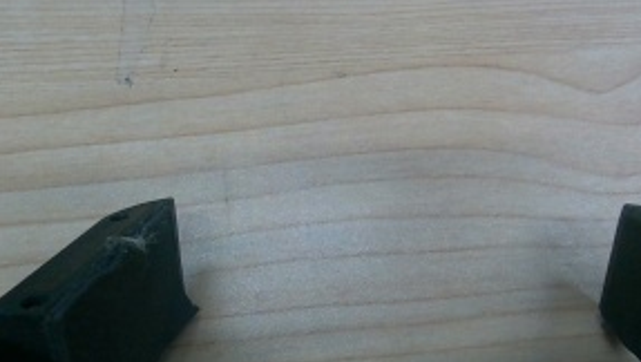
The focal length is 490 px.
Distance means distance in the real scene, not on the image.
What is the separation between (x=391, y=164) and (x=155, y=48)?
0.072m

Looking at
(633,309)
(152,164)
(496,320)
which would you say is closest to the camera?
(633,309)

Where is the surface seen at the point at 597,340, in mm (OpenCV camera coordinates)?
(56, 32, 92)

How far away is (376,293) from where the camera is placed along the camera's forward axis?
0.100 meters

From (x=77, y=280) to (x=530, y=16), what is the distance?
0.131m

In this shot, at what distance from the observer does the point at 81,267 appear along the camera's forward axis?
66mm

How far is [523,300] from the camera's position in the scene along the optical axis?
0.319ft

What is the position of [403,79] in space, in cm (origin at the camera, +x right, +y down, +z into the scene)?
(2.2, -2.6, 12.7)

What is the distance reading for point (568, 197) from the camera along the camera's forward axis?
0.108 m

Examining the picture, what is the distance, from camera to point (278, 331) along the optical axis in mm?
97

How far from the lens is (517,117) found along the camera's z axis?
12.0 centimetres

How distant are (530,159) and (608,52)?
44 millimetres

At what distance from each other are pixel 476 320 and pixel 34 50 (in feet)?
0.436

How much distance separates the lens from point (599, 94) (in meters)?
0.122

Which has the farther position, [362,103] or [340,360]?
[362,103]

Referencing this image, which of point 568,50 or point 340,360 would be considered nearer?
point 340,360

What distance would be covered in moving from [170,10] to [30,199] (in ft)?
0.212

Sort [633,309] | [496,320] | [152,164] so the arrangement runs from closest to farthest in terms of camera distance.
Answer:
[633,309]
[496,320]
[152,164]

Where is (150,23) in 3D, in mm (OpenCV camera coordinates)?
(-47, -44, 140)

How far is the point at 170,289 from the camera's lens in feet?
0.279

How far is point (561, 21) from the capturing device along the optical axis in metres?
0.135

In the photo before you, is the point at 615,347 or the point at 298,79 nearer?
the point at 615,347

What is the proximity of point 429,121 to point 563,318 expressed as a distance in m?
0.055
